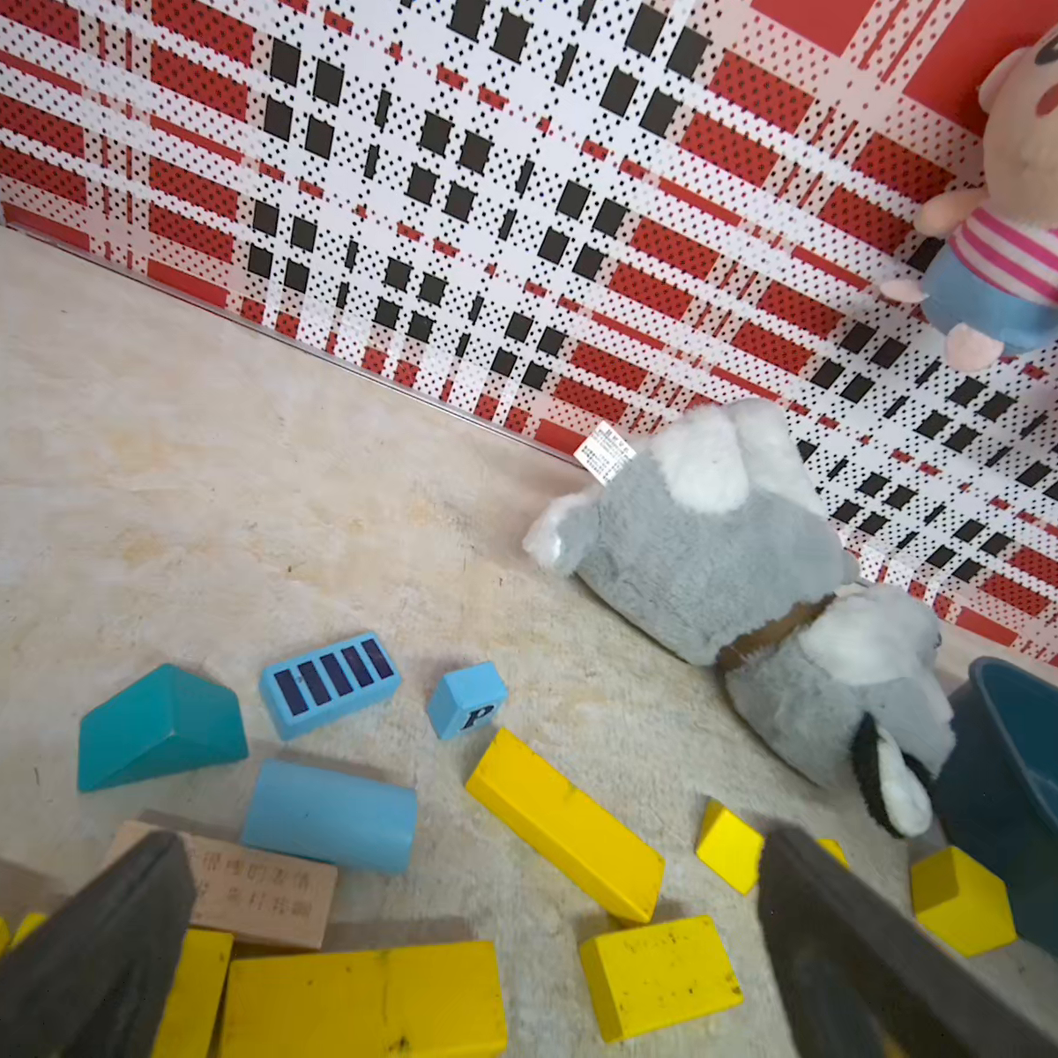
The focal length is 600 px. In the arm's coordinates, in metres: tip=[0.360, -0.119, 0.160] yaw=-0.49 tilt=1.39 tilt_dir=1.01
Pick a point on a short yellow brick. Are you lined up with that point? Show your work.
Short yellow brick: pixel (658, 972)
Where the gripper would land, going straight down: below the image
Error right in the image ≈ 0.131 m
Error up in the image ≈ 0.038 m
Image right, in the arm's axes = (cos(yaw), sin(yaw)) = (cos(-0.49), sin(-0.49)) = (0.882, -0.471)
Image up, in the arm's axes = (-sin(yaw), cos(yaw)) = (0.471, 0.882)
Move = error right × image right + error up × image up = 0.131 × (0.882, -0.471) + 0.038 × (0.471, 0.882) = (0.133, -0.028) m
Target = tip + move = (0.360, -0.119) + (0.133, -0.028) = (0.493, -0.147) m
Distance to move = √(0.133² + (-0.028)²) = 0.136 m
Lined up (within 0.02 m)? 0.136 ≥ 0.02, so no
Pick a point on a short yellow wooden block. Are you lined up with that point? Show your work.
Short yellow wooden block: pixel (546, 809)
Where the gripper would land, going straight down: below the image
Error right in the image ≈ 0.087 m
Error up in the image ≈ 0.090 m
Image right, in the arm's axes = (cos(yaw), sin(yaw)) = (cos(-0.49), sin(-0.49)) = (0.882, -0.471)
Image up, in the arm's axes = (-sin(yaw), cos(yaw)) = (0.471, 0.882)
Move = error right × image right + error up × image up = 0.087 × (0.882, -0.471) + 0.090 × (0.471, 0.882) = (0.119, 0.038) m
Target = tip + move = (0.360, -0.119) + (0.119, 0.038) = (0.479, -0.081) m
Distance to move = √(0.119² + 0.038²) = 0.125 m
Lined up (within 0.02 m)? 0.125 ≥ 0.02, so no
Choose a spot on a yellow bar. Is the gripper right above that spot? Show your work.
Yellow bar: pixel (199, 979)
Where the gripper would land, going straight down: below the image
Error right in the image ≈ -0.036 m
Error up in the image ≈ 0.018 m
Image right, in the arm's axes = (cos(yaw), sin(yaw)) = (cos(-0.49), sin(-0.49)) = (0.882, -0.471)
Image up, in the arm's axes = (-sin(yaw), cos(yaw)) = (0.471, 0.882)
Move = error right × image right + error up × image up = -0.036 × (0.882, -0.471) + 0.018 × (0.471, 0.882) = (-0.023, 0.033) m
Target = tip + move = (0.360, -0.119) + (-0.023, 0.033) = (0.337, -0.086) m
Distance to move = √((-0.023)² + 0.033²) = 0.040 m
Lined up (within 0.02 m)? 0.040 ≥ 0.02, so no
